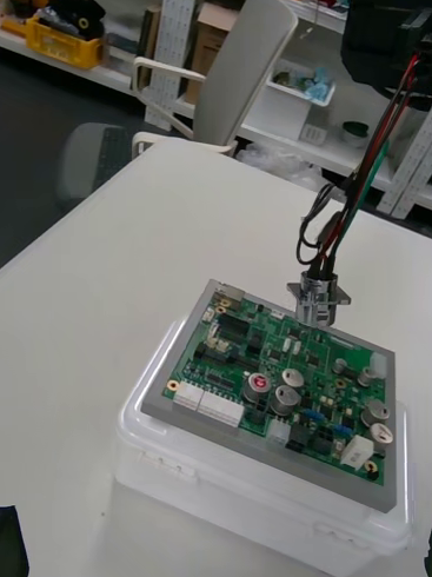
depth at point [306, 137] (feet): 8.3
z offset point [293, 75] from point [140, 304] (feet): 6.0
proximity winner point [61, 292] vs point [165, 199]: point [61, 292]
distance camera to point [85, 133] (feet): 4.8
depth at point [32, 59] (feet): 9.5
